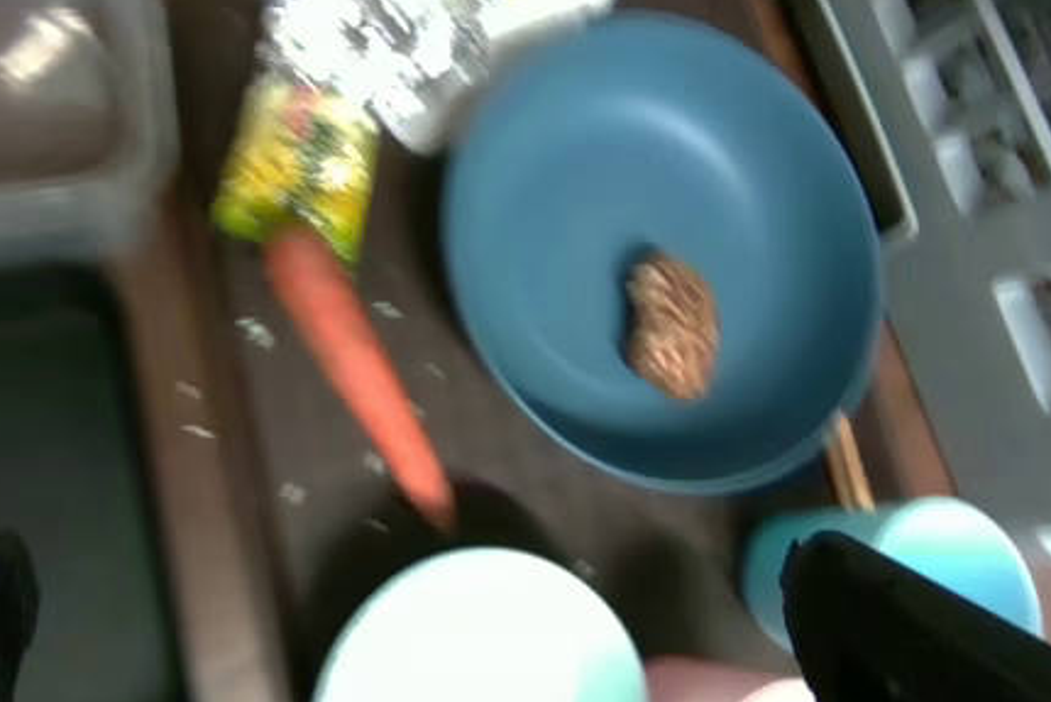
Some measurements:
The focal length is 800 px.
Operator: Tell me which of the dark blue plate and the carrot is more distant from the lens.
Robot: The dark blue plate
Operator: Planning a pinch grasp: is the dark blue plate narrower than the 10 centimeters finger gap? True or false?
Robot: False
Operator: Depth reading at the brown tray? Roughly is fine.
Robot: 35 centimeters
